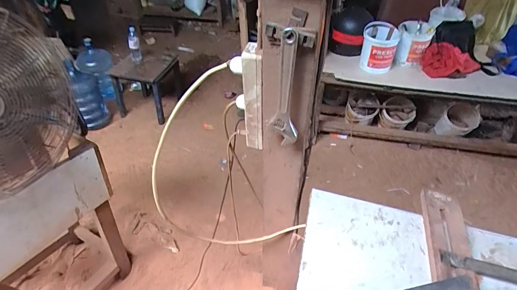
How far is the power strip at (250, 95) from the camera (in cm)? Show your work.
Edges: (251, 54), (253, 148)
True size ≈ 19.4 cm
Size in pixels = √((253 − 251)² + (148 − 54)²) = 94 px
Focal length ≈ 310 px
Distance from the camera = focal length × true size / size in pixels = 310 × 19.4 / 94 = 64.0 cm
